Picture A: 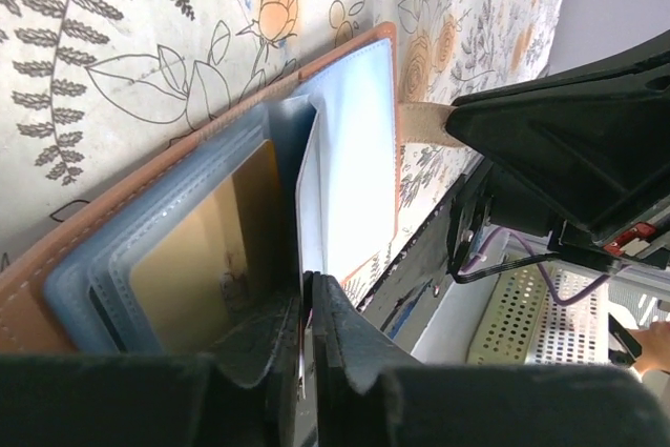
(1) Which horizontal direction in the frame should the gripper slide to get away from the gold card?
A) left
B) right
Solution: B
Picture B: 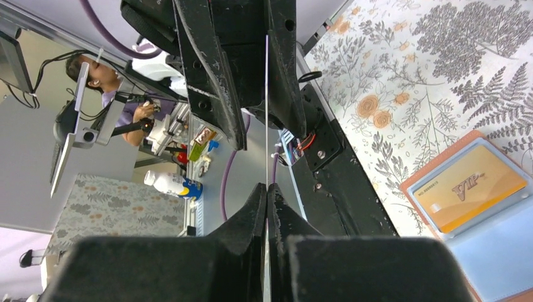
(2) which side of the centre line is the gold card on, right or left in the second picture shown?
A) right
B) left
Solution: A
